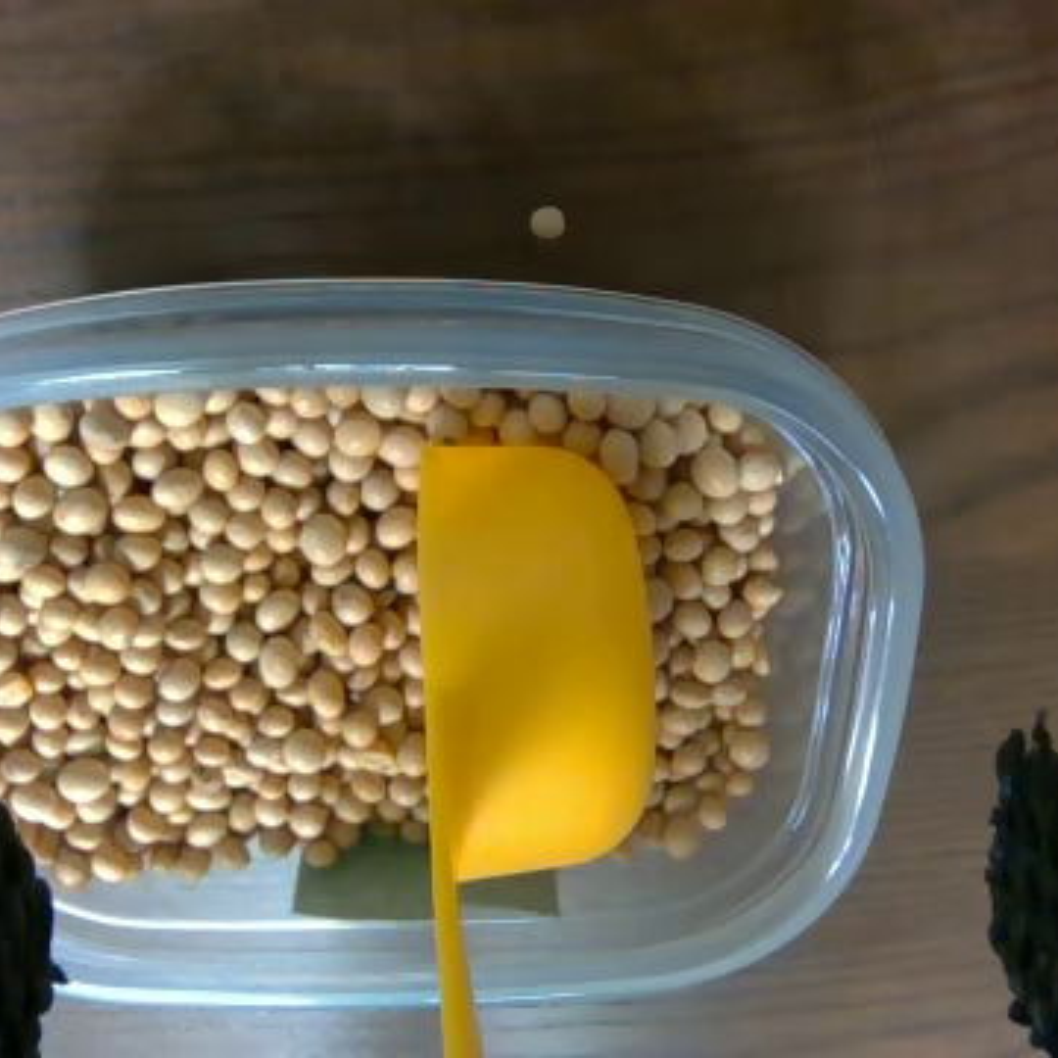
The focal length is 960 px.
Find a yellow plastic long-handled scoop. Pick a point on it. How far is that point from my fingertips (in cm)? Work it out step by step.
Where the fingertips would meet: pixel (480, 874), depth ≈ 9.5 cm
Yellow plastic long-handled scoop: pixel (533, 589), depth ≈ 13.4 cm
Forward = object depth - fingertip depth = 13.4 - 9.5 = 3.9 cm
Right of the fingertips ≈ 0.7 cm
Down from the fingertips ≈ -2.6 cm
Straight-line distance = sqrt(forward^2 + right^2 + down^2) = sqrt(3.9^2 + 0.7^2 + (-2.6)^2) = 4.7 cm
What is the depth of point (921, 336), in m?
0.190
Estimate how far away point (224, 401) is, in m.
0.137
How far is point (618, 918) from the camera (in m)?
0.168
